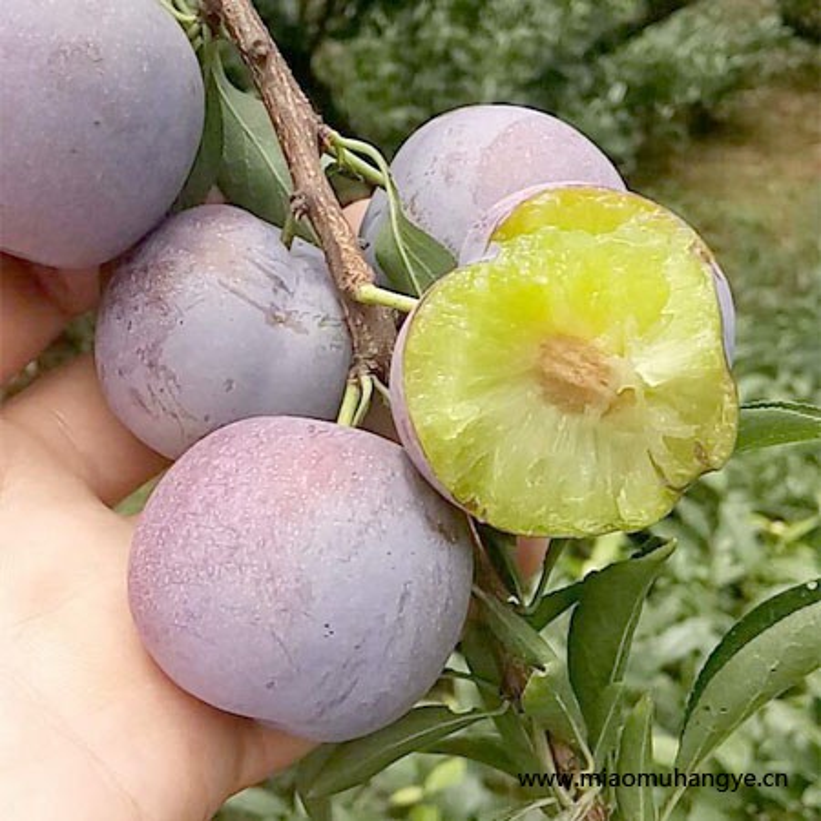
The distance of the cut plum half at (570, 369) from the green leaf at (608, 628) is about 6.4 cm.
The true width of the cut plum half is 5.4 cm.
